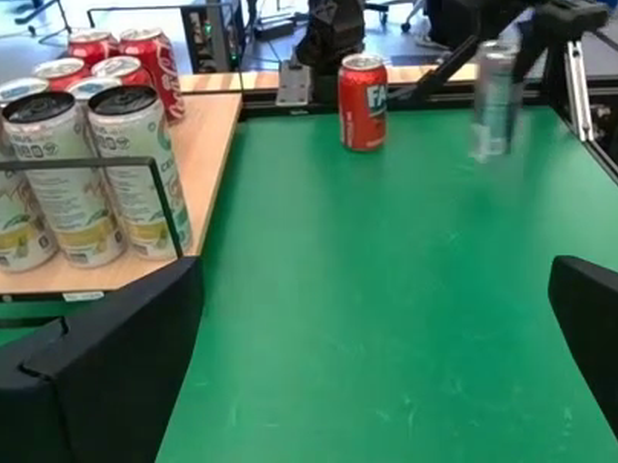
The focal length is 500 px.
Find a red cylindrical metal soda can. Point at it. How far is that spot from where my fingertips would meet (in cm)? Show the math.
Where the fingertips would meet: at (378, 278), depth ≈ 11.0 cm
Red cylindrical metal soda can: at (91, 43), depth ≈ 59.8 cm
Ahead = object depth − fingertip depth = 59.8 − 11.0 = 48.8 cm
Right of the fingertips ≈ -30.4 cm
Down from the fingertips ≈ -20.0 cm
Total distance = √(ahead² + right² + down²) = √(48.8² + (-30.4)² + (-20.0)²) = 60.9 cm
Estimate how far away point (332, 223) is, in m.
0.581
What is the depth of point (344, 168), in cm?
67.3
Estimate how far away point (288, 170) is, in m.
0.675
